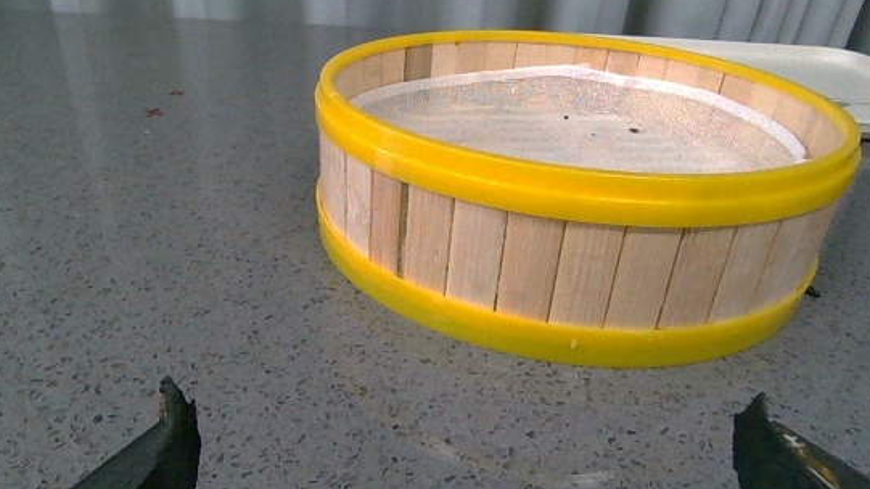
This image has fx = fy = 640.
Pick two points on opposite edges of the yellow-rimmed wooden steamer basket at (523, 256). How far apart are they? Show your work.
Actual size: about 18.2 cm
Edge pixels: (321, 167), (825, 230)
Size in the image = sqrt((825 - 321)^2 + (230 - 167)^2) = 508 px
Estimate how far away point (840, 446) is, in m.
0.19
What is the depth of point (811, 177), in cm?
19.8
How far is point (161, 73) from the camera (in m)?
0.52
